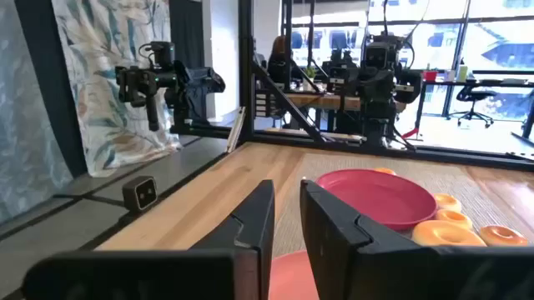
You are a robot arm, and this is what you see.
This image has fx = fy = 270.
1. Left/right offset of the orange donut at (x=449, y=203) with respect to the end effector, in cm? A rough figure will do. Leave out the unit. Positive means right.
29
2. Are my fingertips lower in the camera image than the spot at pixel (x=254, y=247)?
no
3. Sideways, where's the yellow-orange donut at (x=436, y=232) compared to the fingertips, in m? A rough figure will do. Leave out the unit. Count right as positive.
0.21
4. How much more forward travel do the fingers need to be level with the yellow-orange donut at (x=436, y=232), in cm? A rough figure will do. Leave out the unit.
20
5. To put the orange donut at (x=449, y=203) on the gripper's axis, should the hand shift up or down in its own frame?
down
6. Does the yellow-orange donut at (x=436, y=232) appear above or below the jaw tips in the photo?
below
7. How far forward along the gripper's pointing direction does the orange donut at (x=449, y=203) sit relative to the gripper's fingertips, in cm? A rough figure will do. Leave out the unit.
29
